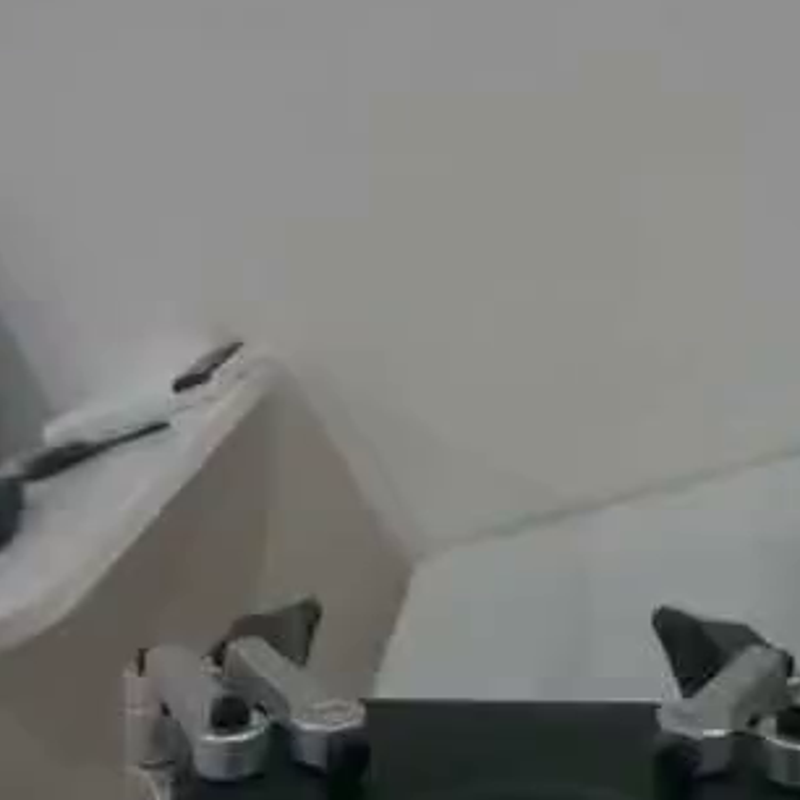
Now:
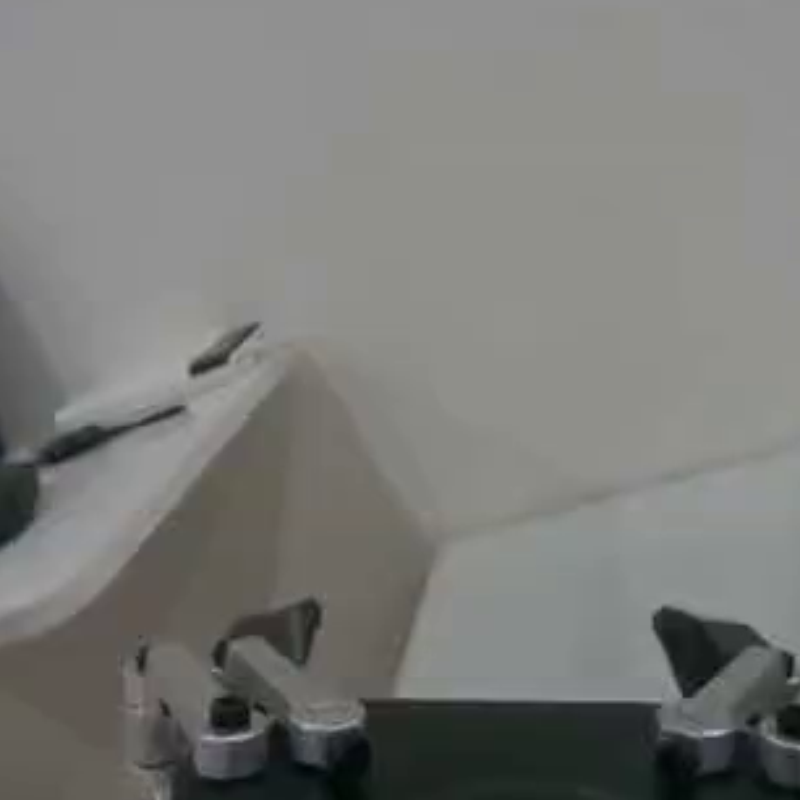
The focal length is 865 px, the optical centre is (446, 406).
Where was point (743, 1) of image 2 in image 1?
[707, 33]
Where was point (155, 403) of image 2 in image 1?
[139, 420]
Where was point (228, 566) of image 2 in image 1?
[212, 579]
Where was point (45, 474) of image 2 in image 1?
[30, 489]
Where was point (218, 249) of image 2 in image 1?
[202, 269]
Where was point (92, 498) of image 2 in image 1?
[75, 512]
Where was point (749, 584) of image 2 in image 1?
[713, 596]
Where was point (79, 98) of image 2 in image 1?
[67, 122]
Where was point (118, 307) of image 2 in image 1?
[105, 325]
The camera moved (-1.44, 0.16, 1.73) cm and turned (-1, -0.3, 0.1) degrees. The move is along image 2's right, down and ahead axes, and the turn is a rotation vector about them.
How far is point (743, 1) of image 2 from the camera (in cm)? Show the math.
In image 1: (707, 33)
Lens distortion: small
With the camera's turn undone = (707, 33) rotated by (1, 0.3, -0.1) degrees = (713, 14)
Shift in x = 713 - 743 = -30 px
Pixels from centre = 713 - 446 = 267 px
Depth = (focal length * move right - pixels from centre * move ahead) / shift = (865 * (-1.44) - 267 * 1.73) / (-30) = (-1245.6 - 461.91) / (-30) = -1707.51 / (-30) = 56.9 cm
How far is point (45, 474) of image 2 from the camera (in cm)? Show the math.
In image 1: (30, 489)
Lens distortion: small
With the camera's turn undone = (30, 489) rotated by (1, 0.3, -0.1) degrees = (36, 474)
Shift in x = 36 - 45 = -9 px, too small to triangulate
Estimated depth ≈ 61.0 cm
